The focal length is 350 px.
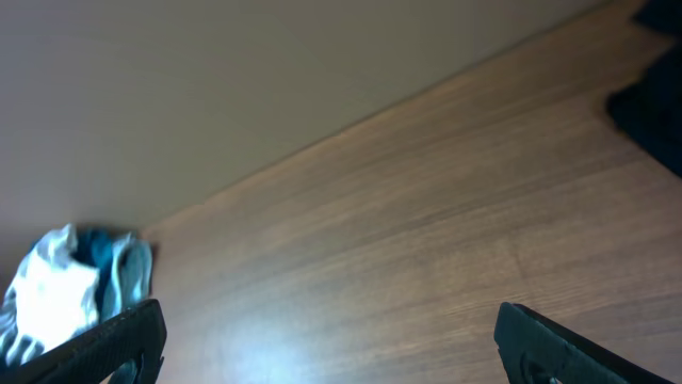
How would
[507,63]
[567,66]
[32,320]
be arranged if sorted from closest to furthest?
[567,66]
[507,63]
[32,320]

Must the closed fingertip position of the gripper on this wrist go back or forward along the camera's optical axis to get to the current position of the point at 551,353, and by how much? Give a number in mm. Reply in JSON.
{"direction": "back", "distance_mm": 22}

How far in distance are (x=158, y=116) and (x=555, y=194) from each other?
1.834ft

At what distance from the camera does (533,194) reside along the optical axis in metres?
0.421

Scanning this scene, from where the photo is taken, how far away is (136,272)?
2.235ft

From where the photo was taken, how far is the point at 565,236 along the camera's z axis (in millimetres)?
383

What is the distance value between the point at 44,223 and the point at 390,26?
76.2cm

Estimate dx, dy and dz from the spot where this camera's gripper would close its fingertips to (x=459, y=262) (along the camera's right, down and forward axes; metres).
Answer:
(0.150, 0.053, 0.327)

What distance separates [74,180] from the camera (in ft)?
1.989

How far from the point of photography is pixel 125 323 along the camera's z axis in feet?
0.252

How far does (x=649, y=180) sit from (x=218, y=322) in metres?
0.601

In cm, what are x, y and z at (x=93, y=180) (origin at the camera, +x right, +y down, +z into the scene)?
(-43.9, -1.8, 61.6)

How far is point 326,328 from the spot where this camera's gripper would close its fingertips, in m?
0.397

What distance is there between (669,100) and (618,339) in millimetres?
262

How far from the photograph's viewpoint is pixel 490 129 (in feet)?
1.609

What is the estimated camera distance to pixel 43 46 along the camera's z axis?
1.334 feet

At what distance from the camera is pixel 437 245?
1.463ft

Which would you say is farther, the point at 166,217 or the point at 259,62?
the point at 166,217

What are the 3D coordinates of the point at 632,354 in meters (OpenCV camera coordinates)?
(0.269, 0.149, 0.313)

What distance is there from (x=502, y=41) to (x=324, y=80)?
0.923 ft

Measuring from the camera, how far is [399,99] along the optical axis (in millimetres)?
593

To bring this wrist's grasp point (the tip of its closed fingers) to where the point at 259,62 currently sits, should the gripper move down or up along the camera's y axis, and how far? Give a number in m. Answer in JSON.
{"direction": "up", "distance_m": 0.214}

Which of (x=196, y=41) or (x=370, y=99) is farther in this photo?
(x=370, y=99)

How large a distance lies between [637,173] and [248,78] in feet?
1.632

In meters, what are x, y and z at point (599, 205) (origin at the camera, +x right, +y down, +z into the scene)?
(0.292, 0.016, 0.382)

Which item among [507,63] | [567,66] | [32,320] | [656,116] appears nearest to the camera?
[656,116]

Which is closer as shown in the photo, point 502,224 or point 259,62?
point 502,224
